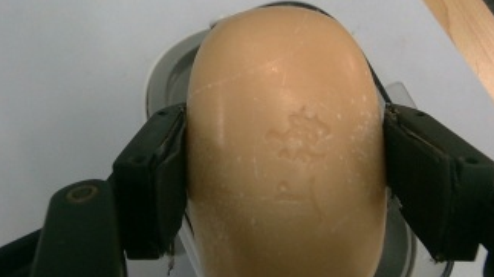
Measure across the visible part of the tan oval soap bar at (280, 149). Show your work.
Physical size ≈ 5.2 cm
Edges: (187, 149), (383, 149)
Size in pixels = 383 - 187 = 196 px
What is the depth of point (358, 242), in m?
0.081
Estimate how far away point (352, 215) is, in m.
0.080
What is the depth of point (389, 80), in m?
0.192
